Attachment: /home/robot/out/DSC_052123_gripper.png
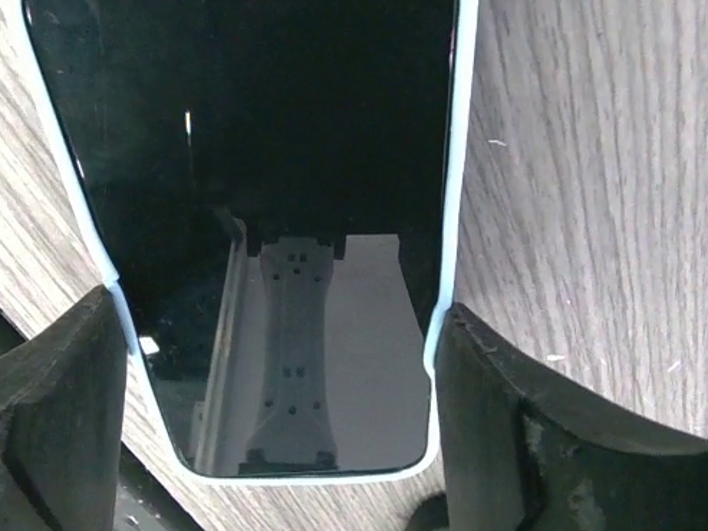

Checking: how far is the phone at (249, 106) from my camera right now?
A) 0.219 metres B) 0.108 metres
B
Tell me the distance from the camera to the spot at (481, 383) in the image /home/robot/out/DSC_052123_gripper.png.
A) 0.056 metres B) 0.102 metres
B
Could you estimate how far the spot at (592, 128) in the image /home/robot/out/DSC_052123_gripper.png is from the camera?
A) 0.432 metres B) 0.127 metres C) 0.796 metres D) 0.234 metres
B
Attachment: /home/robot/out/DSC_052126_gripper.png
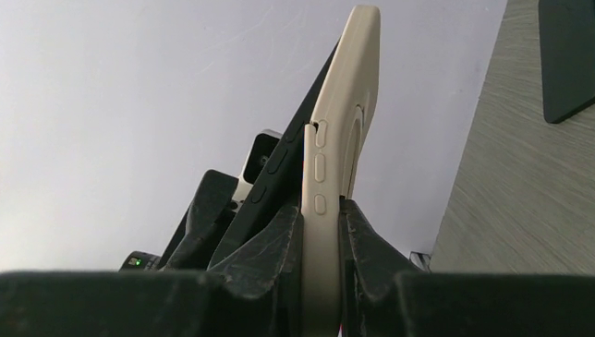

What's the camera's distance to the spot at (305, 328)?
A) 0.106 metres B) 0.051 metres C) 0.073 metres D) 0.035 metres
A
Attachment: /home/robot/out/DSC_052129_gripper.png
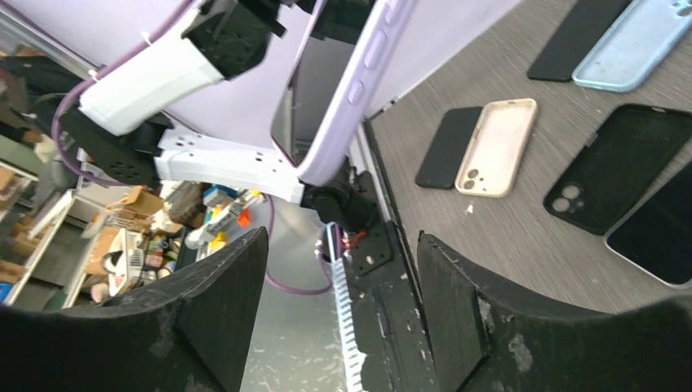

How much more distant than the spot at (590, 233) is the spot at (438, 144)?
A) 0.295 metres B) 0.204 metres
B
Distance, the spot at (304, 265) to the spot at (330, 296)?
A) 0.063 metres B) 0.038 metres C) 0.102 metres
C
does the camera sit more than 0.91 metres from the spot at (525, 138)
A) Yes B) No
B
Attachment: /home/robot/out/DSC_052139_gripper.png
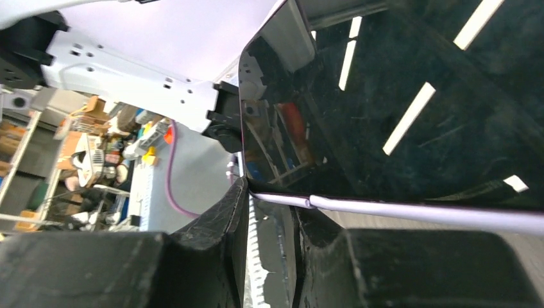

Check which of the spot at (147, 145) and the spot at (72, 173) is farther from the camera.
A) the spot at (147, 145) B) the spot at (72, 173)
B
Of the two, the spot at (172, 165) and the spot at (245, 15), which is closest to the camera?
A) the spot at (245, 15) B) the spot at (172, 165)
A
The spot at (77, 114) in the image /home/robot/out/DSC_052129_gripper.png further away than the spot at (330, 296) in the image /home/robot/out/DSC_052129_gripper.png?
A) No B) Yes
A
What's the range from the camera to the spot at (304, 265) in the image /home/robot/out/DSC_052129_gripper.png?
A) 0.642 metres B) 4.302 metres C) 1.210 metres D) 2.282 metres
A
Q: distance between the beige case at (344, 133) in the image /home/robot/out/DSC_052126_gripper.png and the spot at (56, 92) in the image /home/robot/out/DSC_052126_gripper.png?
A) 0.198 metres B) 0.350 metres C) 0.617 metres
C
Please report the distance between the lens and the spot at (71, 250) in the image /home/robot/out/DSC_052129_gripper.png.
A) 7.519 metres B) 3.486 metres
B
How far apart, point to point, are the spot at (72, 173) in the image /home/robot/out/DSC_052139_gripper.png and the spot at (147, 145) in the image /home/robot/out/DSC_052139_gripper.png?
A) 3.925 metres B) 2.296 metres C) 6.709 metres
B
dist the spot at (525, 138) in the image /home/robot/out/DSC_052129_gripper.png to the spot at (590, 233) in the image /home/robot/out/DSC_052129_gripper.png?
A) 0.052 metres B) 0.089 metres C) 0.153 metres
C
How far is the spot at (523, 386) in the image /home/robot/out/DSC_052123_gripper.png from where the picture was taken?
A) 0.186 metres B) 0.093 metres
B
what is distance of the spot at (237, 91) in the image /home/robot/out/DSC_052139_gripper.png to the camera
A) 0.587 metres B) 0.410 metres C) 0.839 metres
B
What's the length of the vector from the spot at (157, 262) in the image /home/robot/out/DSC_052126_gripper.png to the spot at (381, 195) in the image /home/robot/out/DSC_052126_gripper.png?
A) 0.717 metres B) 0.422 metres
B
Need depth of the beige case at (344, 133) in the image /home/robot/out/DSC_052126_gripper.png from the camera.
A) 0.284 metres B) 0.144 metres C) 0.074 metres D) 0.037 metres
B
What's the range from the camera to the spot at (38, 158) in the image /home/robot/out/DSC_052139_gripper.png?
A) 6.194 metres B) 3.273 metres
B
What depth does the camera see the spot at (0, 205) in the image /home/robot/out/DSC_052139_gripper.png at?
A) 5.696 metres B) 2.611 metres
B
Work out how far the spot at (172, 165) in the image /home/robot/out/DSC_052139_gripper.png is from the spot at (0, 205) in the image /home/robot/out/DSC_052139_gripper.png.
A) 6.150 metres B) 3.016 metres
B
